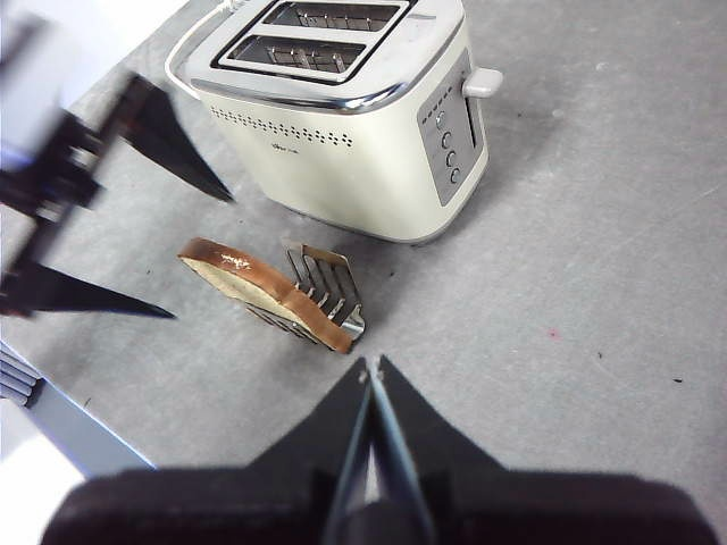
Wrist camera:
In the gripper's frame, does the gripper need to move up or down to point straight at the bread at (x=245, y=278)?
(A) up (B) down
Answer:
(B) down
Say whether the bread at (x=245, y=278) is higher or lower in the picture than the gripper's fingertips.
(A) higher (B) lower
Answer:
(A) higher
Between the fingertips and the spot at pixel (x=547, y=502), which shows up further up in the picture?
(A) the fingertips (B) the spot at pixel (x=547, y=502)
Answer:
(A) the fingertips
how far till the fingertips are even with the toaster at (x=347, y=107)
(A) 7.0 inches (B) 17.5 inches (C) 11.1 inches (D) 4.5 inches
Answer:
(C) 11.1 inches
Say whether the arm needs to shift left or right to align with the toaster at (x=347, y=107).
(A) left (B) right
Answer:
(A) left
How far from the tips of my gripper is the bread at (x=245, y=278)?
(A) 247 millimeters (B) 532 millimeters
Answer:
(A) 247 millimeters
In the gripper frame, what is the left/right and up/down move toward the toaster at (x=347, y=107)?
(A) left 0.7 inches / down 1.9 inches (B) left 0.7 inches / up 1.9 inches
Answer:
(B) left 0.7 inches / up 1.9 inches
